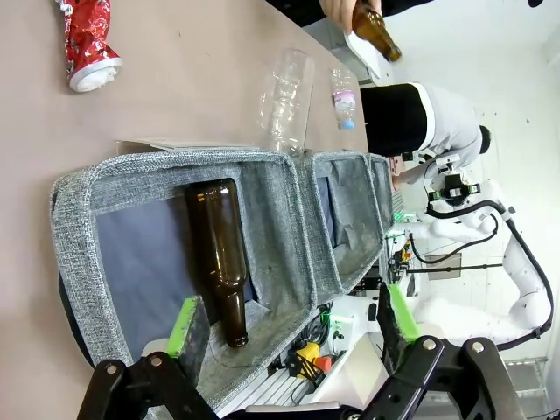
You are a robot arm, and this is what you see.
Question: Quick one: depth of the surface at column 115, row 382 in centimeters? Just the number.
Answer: 8.1

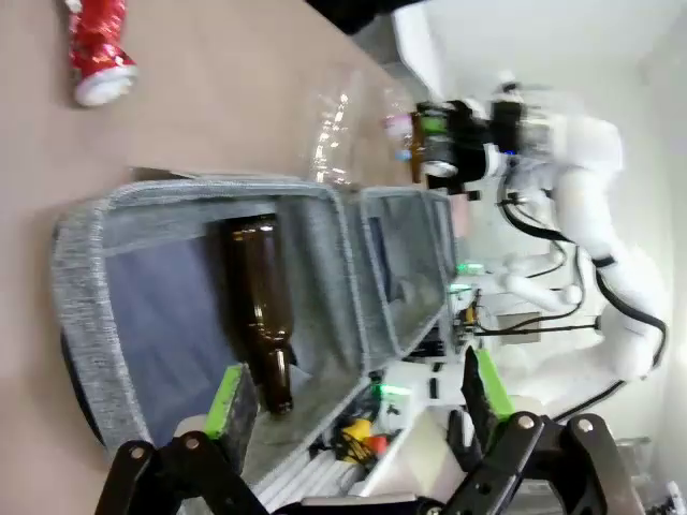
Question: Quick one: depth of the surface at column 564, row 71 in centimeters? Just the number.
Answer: 264.6

